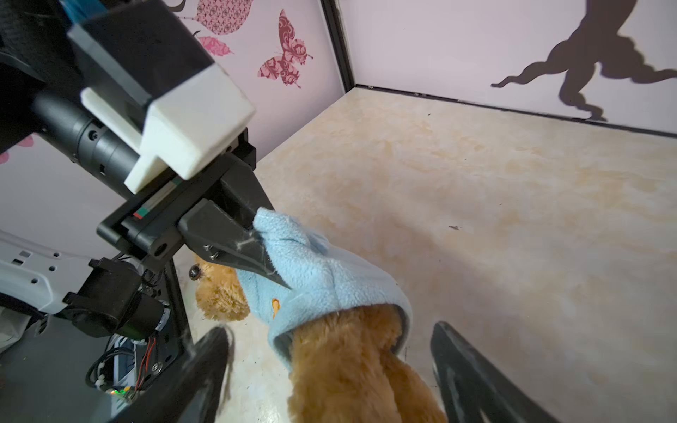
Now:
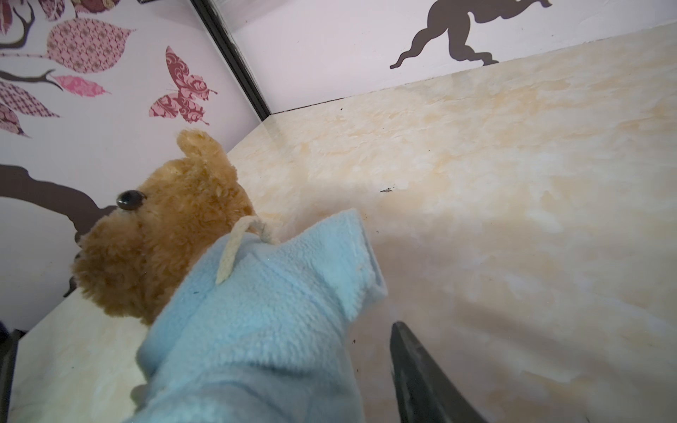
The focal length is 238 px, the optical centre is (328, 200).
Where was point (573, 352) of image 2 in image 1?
[542, 388]
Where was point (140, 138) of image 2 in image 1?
[249, 95]
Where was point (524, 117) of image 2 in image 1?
[597, 207]
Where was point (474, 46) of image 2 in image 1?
[587, 96]
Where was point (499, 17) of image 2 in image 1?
[629, 79]
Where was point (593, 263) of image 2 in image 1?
[583, 348]
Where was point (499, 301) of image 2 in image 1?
[510, 345]
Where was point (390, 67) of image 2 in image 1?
[492, 85]
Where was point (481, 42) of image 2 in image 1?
[597, 95]
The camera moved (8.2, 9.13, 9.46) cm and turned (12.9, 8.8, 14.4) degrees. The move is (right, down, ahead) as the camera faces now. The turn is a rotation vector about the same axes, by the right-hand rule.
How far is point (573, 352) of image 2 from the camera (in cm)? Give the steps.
Same point in image 1: (542, 388)
Lens distortion: small, but non-square pixels can throw off triangulation
Estimated depth ≈ 13.0 cm
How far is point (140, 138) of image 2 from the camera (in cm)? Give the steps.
Same point in image 1: (249, 95)
Lens distortion: small
Without the rotation = (249, 95) rotated by (-12.9, -8.8, -14.4) degrees = (195, 176)
Disparity in x = 195 - 140 = 55 px
Pixels from centre = 195 - 328 = -133 px
Depth = (focal length × move right - pixels from centre × move ahead) / disparity = (238 × 8.2 - (-133) × 9.46) / 55 = (1951.6 - (-1258.18)) / 55 = 3209.78 / 55 = 58.4 cm
